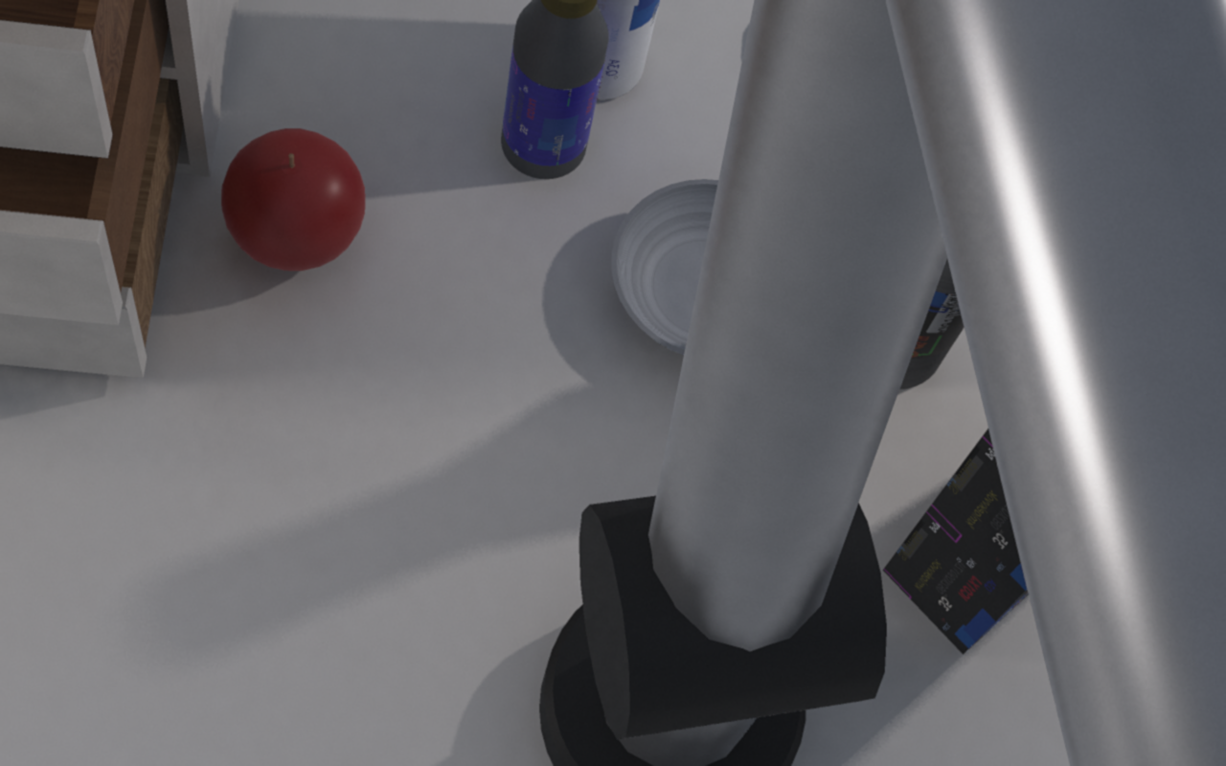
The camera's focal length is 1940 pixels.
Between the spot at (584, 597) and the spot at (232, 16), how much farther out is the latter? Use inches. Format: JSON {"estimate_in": 9.9}
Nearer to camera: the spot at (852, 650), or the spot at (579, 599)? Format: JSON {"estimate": "spot at (852, 650)"}
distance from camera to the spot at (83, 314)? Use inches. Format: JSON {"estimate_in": 35.8}
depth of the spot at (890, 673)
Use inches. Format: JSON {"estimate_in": 39.5}
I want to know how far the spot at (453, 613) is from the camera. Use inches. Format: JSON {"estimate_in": 39.0}
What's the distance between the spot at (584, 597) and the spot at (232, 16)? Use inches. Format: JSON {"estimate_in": 17.5}
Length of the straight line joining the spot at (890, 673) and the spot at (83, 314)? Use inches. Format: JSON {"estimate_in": 17.4}
